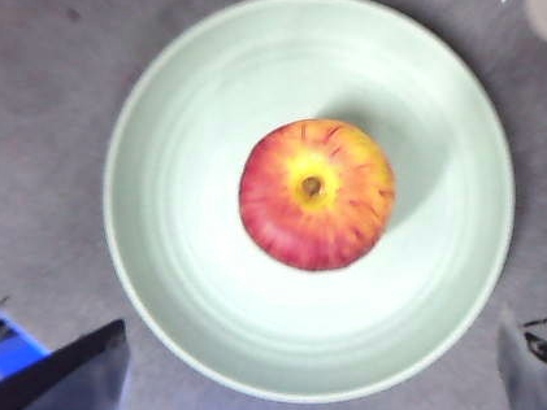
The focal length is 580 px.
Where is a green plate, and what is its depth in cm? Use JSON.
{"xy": [438, 266], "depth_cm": 30.5}
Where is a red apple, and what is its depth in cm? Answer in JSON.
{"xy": [317, 193], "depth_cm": 24.1}
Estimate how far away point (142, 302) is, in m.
0.30
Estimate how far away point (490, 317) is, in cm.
31.6
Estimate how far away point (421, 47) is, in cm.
28.1
